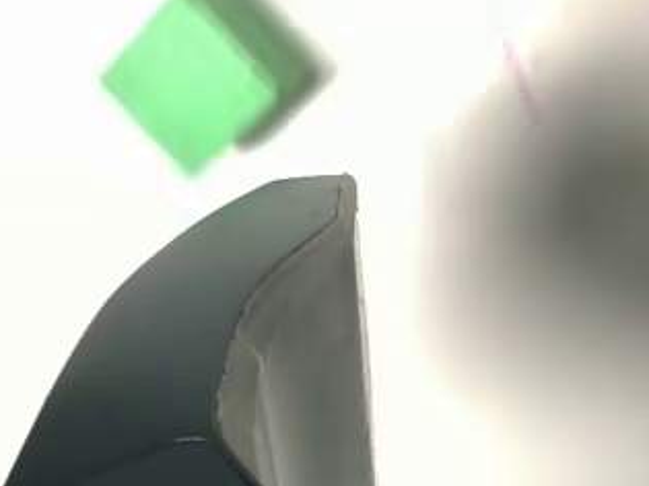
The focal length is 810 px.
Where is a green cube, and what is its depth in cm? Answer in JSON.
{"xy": [215, 66], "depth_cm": 21.6}
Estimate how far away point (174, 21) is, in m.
0.213
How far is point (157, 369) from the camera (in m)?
0.083
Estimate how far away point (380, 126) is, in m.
0.253
